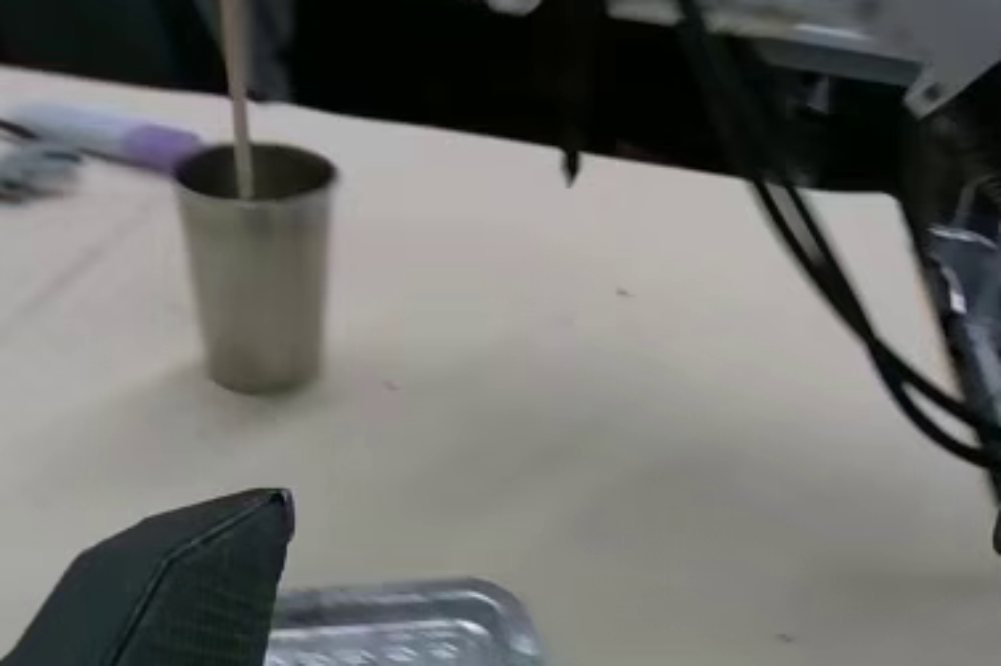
width across the cup: 2 inches.
the cup span: 4 inches.
the cup depth estimate: 15 inches.
